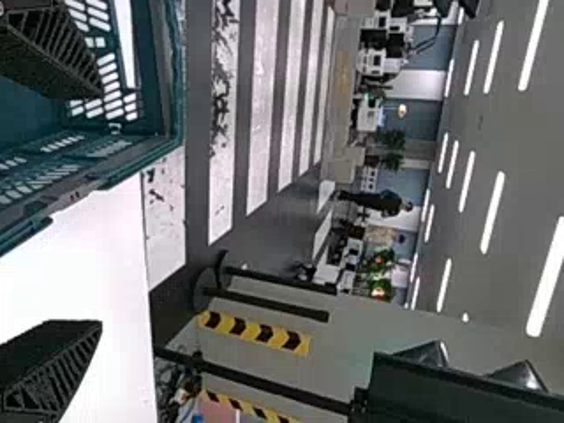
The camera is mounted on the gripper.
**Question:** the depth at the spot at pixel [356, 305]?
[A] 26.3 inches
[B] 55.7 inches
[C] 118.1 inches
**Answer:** [C] 118.1 inches

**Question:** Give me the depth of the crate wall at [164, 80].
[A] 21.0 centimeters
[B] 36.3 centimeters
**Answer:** [B] 36.3 centimeters

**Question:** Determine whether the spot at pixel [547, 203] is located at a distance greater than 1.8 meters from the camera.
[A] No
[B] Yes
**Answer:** [B] Yes

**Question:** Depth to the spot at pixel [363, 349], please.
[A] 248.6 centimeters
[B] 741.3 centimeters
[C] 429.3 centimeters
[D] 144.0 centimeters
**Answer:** [A] 248.6 centimeters

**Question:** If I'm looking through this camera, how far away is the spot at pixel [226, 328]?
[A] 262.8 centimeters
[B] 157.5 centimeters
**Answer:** [A] 262.8 centimeters

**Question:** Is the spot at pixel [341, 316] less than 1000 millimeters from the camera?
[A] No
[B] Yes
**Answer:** [A] No

